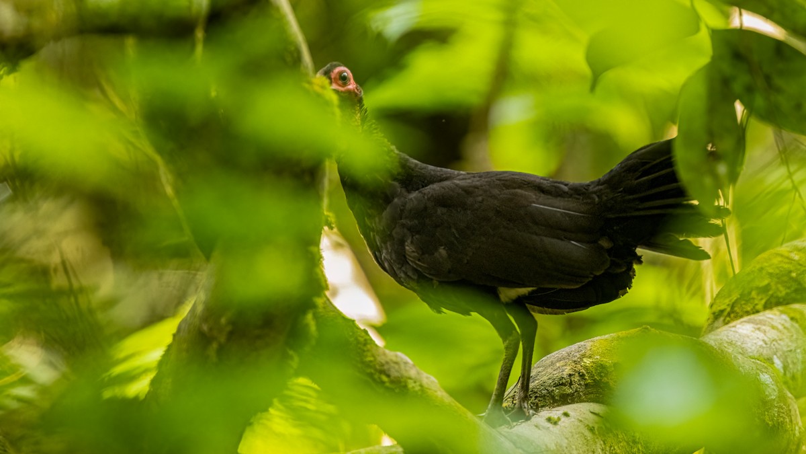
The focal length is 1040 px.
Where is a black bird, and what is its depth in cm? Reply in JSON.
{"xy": [515, 233], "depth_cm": 121.8}
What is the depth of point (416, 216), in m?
1.269
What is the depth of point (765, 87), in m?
0.667
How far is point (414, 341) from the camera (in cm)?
71.4
